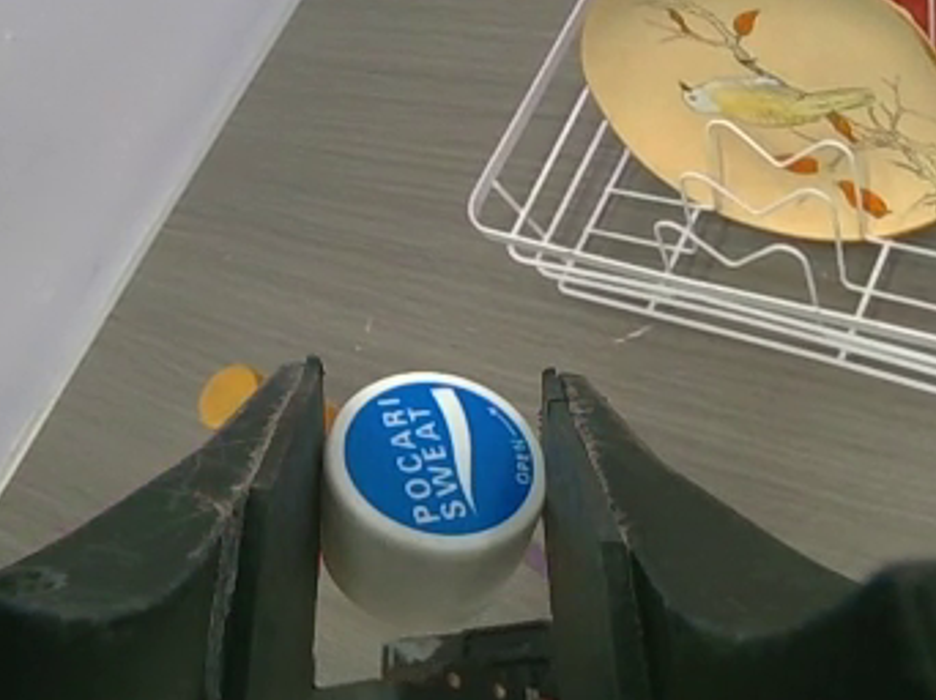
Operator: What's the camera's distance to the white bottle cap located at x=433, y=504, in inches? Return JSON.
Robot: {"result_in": 4.9}
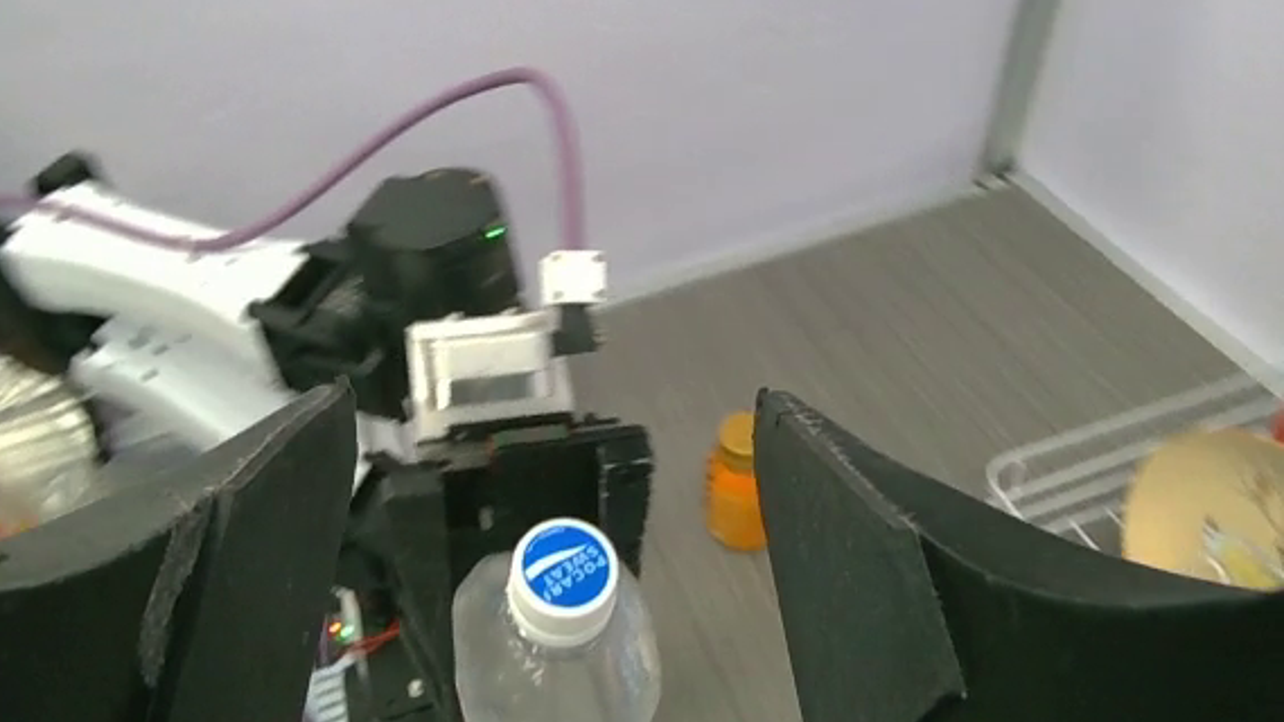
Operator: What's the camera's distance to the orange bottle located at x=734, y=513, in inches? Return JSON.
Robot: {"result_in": 26.0}
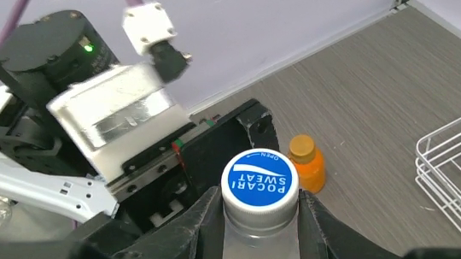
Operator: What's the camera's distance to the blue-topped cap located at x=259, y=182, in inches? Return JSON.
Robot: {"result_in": 4.8}
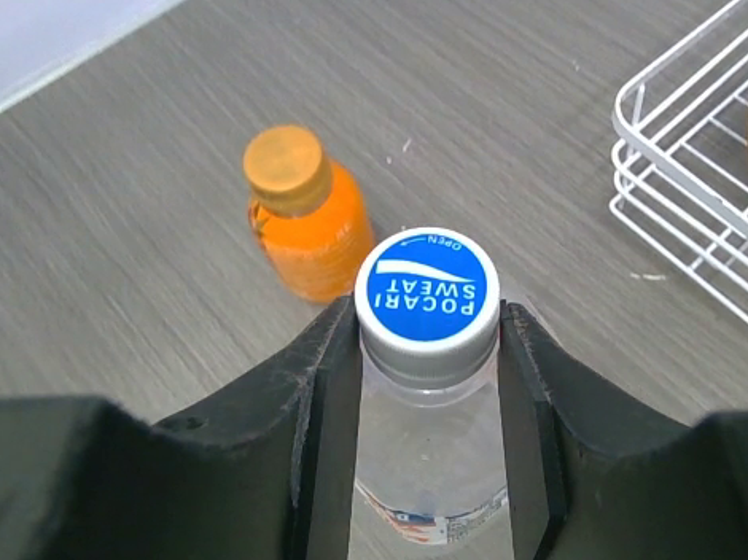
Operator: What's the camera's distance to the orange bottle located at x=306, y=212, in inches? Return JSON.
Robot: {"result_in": 12.1}
